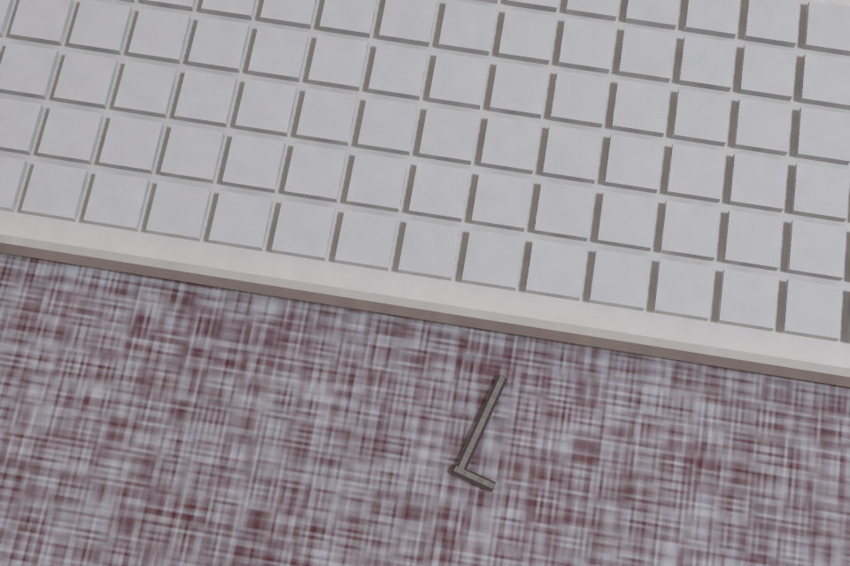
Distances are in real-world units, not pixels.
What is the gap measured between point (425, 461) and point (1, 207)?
0.15m

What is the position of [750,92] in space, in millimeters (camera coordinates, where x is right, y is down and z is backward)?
(101, -59, -397)

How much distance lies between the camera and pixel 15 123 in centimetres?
39.0

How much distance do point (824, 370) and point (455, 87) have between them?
139mm

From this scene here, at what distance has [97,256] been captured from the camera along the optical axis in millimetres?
381

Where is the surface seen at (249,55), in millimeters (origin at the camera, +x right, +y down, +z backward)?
(-55, -72, -401)

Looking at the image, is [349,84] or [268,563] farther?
[349,84]

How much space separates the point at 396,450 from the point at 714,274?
0.354 ft

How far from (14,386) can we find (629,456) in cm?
18.4

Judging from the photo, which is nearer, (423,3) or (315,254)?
(315,254)

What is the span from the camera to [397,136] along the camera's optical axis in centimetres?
39.0

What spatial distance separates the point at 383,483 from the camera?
37.3cm

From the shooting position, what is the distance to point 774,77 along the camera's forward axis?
39.8 centimetres

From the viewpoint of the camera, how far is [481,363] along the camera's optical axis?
385 millimetres

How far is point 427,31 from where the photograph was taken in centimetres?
40.1

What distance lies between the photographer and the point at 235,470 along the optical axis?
0.37 m

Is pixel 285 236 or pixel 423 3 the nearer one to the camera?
pixel 285 236
